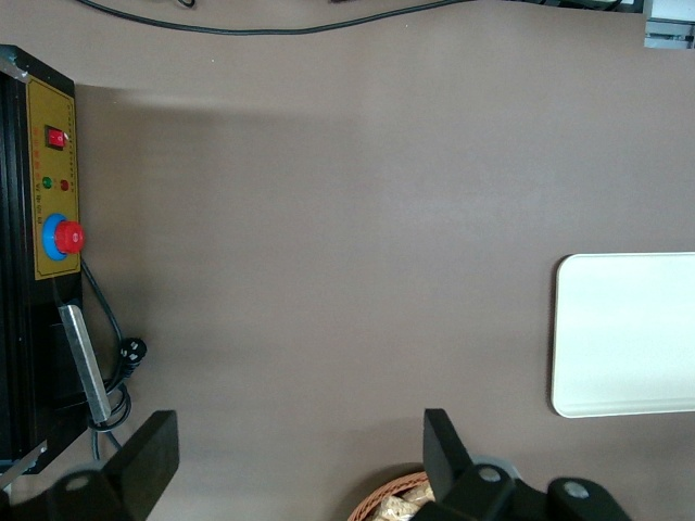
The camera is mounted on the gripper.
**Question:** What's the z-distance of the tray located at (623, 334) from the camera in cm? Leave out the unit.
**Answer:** 65.1

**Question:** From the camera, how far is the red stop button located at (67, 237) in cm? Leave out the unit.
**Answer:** 47.3

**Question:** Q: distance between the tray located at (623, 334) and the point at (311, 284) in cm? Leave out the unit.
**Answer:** 49.1

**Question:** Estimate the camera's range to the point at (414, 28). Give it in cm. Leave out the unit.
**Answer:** 57.3

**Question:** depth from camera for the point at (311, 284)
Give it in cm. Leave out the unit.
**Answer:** 59.1

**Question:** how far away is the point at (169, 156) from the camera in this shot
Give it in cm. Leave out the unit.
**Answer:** 55.4

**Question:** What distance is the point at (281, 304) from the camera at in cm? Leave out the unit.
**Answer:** 58.9

